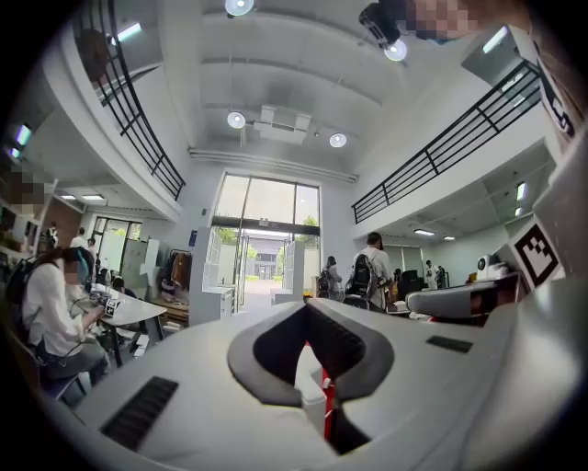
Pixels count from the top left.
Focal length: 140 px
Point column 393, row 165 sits 2.84 m from the camera.
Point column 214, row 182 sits 3.29 m from the camera.
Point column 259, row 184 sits 3.98 m from the camera.
